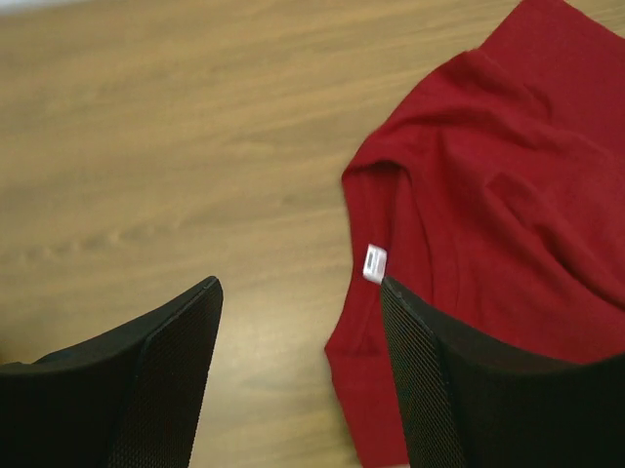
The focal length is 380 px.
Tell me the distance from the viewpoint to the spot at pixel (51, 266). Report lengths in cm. 33.9 centimetres
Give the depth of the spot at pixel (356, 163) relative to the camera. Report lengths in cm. 34.0 centimetres
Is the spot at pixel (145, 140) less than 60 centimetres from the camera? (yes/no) yes
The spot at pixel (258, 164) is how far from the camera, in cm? 35.9 centimetres
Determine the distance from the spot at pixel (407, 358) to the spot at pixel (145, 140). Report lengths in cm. 35.5 centimetres
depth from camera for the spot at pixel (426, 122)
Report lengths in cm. 35.3 centimetres
